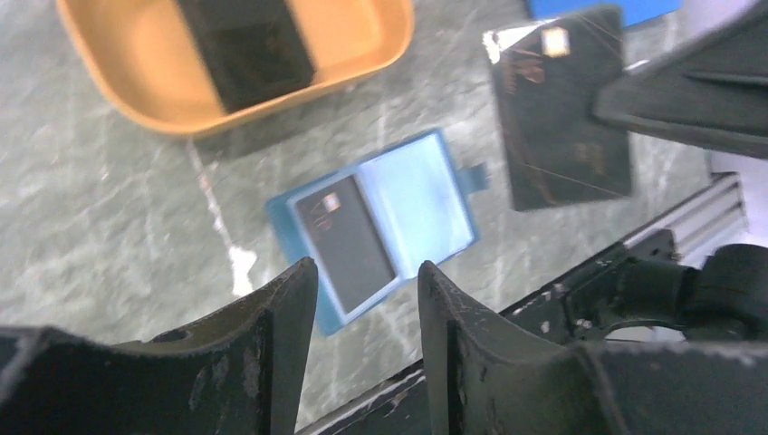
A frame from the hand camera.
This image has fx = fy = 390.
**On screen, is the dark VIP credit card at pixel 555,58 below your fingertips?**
No.

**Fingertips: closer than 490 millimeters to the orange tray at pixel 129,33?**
Yes.

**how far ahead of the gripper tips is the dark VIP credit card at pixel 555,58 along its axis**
~0.084 meters.

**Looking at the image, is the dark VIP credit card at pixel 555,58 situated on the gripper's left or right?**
Right.

